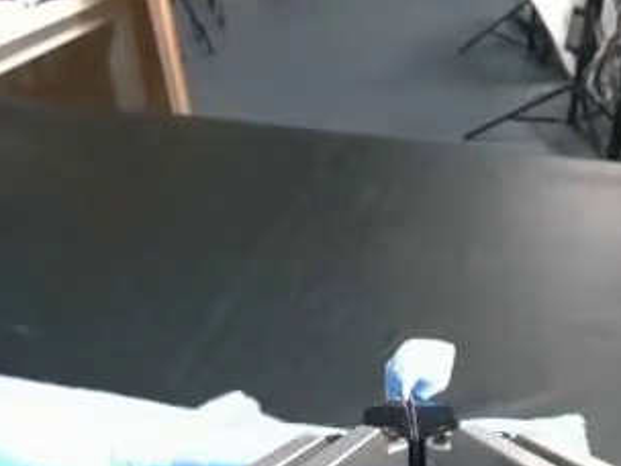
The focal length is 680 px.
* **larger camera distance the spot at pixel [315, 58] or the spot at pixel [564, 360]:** the spot at pixel [315, 58]
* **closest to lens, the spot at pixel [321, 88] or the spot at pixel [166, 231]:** the spot at pixel [166, 231]
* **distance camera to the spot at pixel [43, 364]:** 38.0 centimetres
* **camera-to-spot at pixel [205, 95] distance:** 288.5 centimetres
